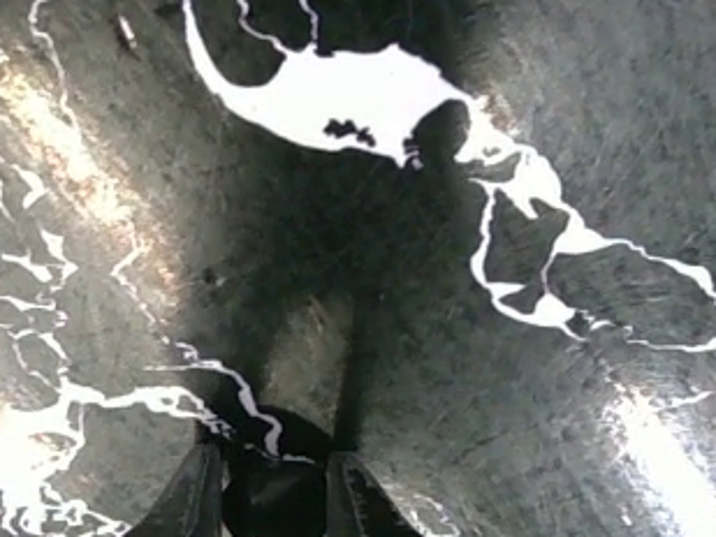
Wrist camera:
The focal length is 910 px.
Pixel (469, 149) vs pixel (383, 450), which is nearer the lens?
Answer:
pixel (469, 149)
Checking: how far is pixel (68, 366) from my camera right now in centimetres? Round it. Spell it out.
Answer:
fourteen centimetres
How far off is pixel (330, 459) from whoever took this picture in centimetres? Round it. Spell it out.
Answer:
fourteen centimetres
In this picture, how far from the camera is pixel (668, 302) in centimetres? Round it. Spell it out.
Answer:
thirteen centimetres
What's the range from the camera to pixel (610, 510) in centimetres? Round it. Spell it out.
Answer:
sixteen centimetres
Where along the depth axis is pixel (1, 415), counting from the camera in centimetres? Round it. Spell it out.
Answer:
fourteen centimetres
